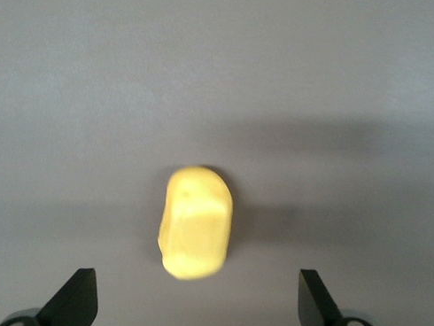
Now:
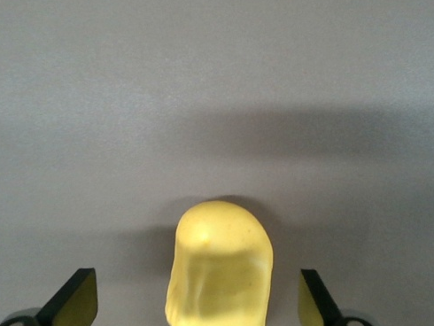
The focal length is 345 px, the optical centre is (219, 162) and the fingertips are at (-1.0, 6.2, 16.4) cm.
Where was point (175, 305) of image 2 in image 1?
[165, 235]
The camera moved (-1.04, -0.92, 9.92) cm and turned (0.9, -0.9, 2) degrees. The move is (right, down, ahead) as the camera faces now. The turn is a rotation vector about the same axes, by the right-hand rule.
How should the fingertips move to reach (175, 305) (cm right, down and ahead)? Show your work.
In image 1: (165, 235)
Lens distortion: small
Corrected for the turn = (165, 235) rotated by (-0.9, 0.9, -2) degrees = (173, 242)
Disparity in y = 242 − 305 = -63 px
Pixels from centre = 242 − 162 = 80 px
Depth = (focal length × move down − pixels from centre × move ahead) ÷ disparity = (345 × (-0.92) − 80 × 9.92) ÷ (-63) = (-317.4 − 793.6) ÷ (-63) = -1111 ÷ (-63) = 17.6 cm
Right of the camera = (x − centre x) × depth ÷ focal length = (175 − 219) × 17.6 ÷ 345 = -2.2 cm
Down from the camera = (y − centre y) × depth ÷ focal length = (305 − 162) × 17.6 ÷ 345 = 7.3 cm
From the fingertips = (right, down, depth) − fingertips = (-2.2, 7.3, 17.6) − (-1.0, 6.2, 16.4) = (-1.2, 1.1, 1.2) cm
Between the fingers? maybe
